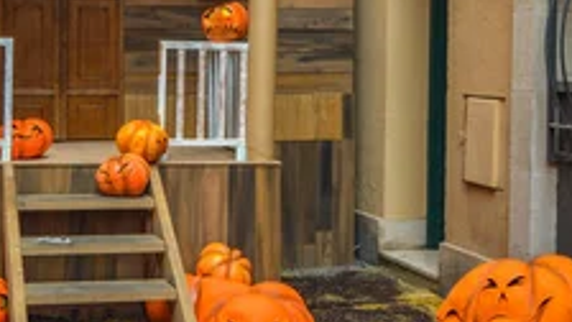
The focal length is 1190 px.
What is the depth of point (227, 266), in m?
7.04
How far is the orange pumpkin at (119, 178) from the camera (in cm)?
708.2
